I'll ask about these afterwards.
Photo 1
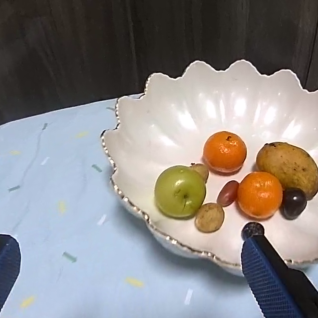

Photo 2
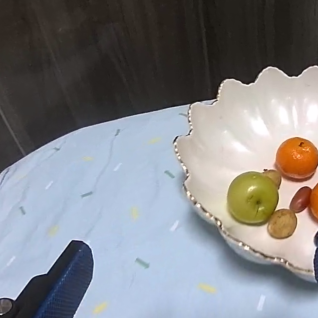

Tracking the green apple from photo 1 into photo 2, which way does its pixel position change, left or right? right
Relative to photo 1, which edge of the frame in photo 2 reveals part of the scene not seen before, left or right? left
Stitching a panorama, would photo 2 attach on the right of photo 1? no
